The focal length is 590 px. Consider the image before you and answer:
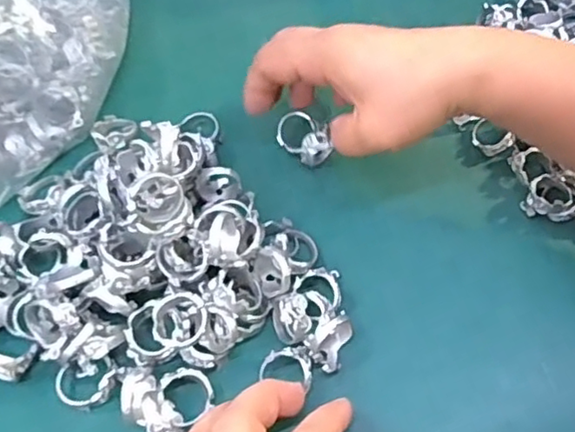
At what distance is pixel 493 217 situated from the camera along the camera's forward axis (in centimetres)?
33.6

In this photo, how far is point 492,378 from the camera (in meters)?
0.29

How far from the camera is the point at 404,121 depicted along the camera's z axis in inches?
11.00

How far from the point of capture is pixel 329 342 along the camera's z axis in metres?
0.31

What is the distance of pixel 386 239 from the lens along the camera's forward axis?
1.102ft

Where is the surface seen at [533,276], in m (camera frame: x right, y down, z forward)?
(0.139, 0.035, 0.319)

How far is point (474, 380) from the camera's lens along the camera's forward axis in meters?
0.29

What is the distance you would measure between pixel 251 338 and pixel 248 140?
12.2cm

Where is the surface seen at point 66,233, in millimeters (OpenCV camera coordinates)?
(-109, 7, 328)

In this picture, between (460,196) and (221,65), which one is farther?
(221,65)

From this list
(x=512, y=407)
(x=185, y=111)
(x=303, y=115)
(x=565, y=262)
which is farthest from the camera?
(x=185, y=111)

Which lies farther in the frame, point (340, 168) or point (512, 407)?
point (340, 168)

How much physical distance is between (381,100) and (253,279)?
11.3cm

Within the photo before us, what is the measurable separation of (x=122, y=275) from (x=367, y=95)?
0.475ft

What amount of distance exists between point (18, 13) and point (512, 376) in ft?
1.15

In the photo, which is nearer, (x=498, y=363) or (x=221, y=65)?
(x=498, y=363)

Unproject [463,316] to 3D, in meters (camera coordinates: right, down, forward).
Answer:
(0.095, 0.054, 0.312)

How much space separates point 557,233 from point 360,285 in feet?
0.39

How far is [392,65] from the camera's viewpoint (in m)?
0.27

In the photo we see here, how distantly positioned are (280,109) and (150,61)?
0.333 feet

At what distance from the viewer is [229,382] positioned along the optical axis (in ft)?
1.01

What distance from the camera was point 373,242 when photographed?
1.100 feet

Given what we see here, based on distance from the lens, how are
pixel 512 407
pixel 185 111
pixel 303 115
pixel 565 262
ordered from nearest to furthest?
pixel 512 407 < pixel 565 262 < pixel 303 115 < pixel 185 111
